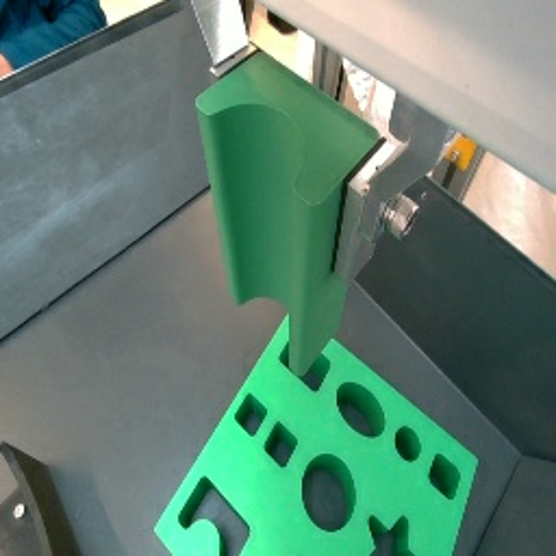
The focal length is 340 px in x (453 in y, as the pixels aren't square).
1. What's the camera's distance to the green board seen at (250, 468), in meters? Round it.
0.33 m
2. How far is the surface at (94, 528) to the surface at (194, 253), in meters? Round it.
0.28 m
